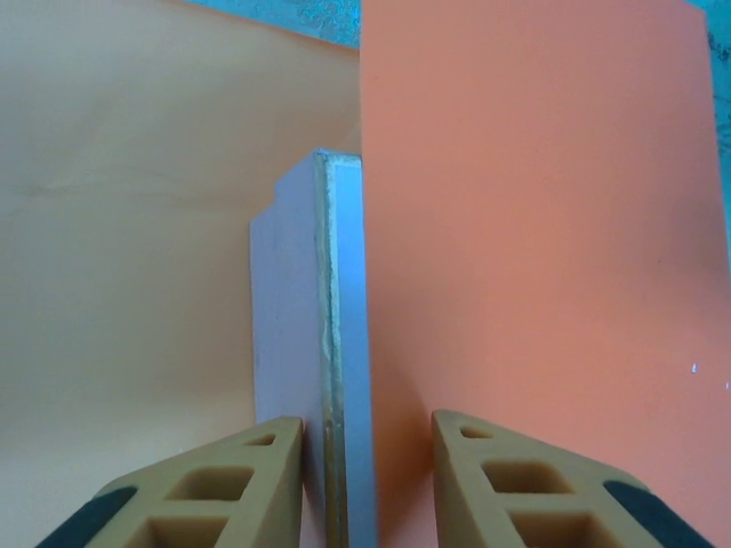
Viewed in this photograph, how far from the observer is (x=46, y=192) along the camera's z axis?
4.81 inches

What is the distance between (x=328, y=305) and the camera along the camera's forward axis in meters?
0.083

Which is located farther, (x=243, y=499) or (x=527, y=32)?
(x=527, y=32)

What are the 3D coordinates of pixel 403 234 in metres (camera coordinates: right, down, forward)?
(0.009, -0.007, 0.091)

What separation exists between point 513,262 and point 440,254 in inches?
0.81

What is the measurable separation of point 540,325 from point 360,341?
4.8 centimetres

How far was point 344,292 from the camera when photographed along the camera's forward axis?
8.4 centimetres

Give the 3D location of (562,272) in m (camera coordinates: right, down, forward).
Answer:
(0.050, 0.000, 0.110)

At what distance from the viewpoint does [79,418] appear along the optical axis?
122 millimetres

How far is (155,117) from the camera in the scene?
136 millimetres

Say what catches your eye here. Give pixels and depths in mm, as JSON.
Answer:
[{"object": "gift box", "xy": [286, 343], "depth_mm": 103}]

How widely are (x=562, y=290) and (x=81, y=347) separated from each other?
0.130 metres

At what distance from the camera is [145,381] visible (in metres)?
0.130

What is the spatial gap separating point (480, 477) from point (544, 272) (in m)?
0.058

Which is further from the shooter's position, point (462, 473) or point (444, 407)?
point (444, 407)

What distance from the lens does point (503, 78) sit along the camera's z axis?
105mm

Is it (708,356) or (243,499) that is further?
(708,356)

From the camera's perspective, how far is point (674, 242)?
0.132 metres
